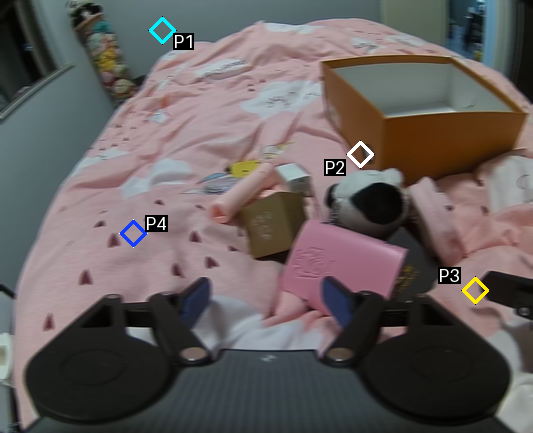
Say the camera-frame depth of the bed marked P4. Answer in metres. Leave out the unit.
0.189
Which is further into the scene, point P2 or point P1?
point P1
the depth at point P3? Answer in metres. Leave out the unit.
0.136
